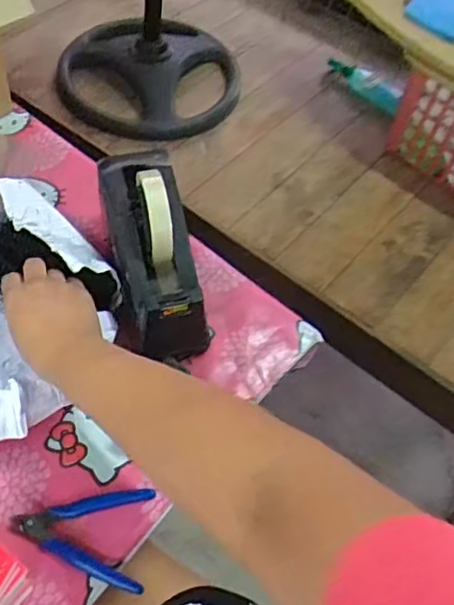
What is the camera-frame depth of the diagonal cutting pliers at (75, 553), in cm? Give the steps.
Opposite edges: (12, 518), (141, 593)
Actual size across the line of sight ≈ 12.8 cm
Size in pixels = √((141 − 12)² + (593 − 518)²) = 149 px
Focal length ≈ 620 px
Depth = focal length × actual size ÷ size in pixels = 620 × 12.8 ÷ 149 = 53.3 cm
